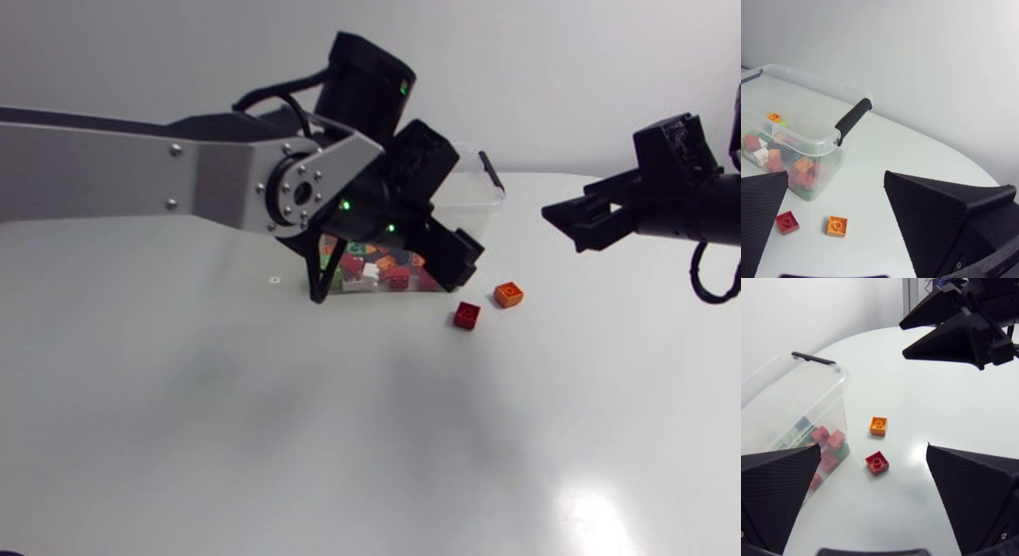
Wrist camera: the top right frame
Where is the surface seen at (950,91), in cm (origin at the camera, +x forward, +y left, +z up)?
(52.1, -23.4, 14.5)

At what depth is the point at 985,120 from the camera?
52.3cm

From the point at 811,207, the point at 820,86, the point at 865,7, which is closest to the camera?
the point at 811,207

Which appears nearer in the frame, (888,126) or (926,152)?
(926,152)

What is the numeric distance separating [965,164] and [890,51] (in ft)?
1.444

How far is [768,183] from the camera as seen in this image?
67 mm

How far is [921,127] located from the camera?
24.42 inches

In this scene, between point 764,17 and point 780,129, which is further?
point 764,17

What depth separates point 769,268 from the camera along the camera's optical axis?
0.588ft

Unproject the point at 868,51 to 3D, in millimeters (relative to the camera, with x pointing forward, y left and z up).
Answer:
(530, 28, 288)

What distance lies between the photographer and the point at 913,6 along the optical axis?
0.407 metres

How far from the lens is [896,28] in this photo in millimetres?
464

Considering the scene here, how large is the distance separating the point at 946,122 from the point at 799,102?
468 mm

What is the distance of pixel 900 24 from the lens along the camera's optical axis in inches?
17.81

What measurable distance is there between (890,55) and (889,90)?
117 millimetres

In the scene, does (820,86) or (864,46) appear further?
(864,46)

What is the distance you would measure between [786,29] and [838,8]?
0.265 meters

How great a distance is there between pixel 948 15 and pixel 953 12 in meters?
0.020

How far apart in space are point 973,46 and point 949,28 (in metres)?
0.089

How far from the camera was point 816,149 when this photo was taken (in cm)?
18.2

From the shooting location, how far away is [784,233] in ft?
0.754

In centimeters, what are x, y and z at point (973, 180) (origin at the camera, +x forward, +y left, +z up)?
(49.0, -30.3, -13.1)

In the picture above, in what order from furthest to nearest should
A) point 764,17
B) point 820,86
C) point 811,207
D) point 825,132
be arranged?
point 764,17 → point 825,132 → point 820,86 → point 811,207
